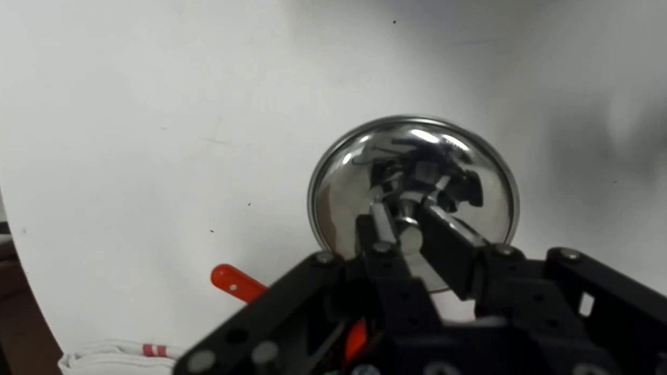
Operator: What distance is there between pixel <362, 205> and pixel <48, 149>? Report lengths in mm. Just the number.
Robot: 345
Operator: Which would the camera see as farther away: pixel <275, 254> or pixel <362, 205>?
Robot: pixel <275, 254>
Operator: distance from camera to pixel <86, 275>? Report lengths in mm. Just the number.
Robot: 383
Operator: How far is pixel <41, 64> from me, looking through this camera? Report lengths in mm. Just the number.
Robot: 360
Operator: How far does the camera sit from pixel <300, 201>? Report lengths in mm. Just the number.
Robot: 334
